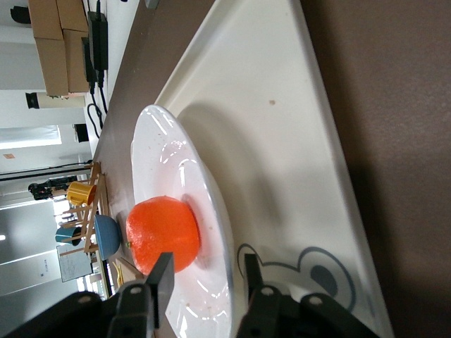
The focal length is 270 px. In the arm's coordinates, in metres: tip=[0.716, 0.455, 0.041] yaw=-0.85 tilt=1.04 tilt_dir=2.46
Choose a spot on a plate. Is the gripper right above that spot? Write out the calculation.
Plate: pixel (205, 212)
Going straight down, the gripper lands at: (262, 249)
Error right in the picture ≈ -0.063 m
Error up in the picture ≈ 0.007 m
Picture right, in the arm's axes = (cos(yaw), sin(yaw)) = (cos(-0.85), sin(-0.85)) = (0.660, -0.751)
Picture up, in the arm's axes = (-sin(yaw), cos(yaw)) = (0.751, 0.660)
Move = error right × picture right + error up × picture up = -0.063 × (0.660, -0.751) + 0.007 × (0.751, 0.660) = (-0.036, 0.052) m
New position = tip + move = (0.716, 0.455) + (-0.036, 0.052) = (0.680, 0.507) m
Distance to move = √((-0.036)² + 0.052²) = 0.063 m
Lined up (within 0.02 m)? 0.063 ≥ 0.02, so no
